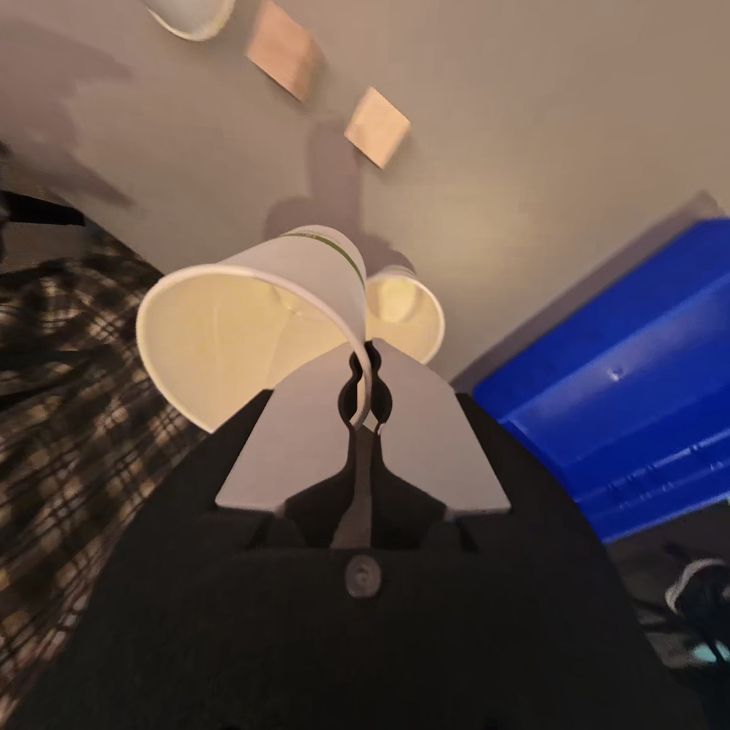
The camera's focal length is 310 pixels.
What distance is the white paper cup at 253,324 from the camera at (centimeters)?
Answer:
About 16.5 centimeters.
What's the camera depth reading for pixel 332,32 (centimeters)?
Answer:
I'd estimate 25.7 centimeters.
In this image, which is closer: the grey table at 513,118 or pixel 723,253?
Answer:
Pixel 723,253 is the nearer one.
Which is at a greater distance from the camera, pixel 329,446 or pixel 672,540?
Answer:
Farther: pixel 672,540
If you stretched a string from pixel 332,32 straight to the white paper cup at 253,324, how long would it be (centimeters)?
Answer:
My estimate is 27.5 centimeters.
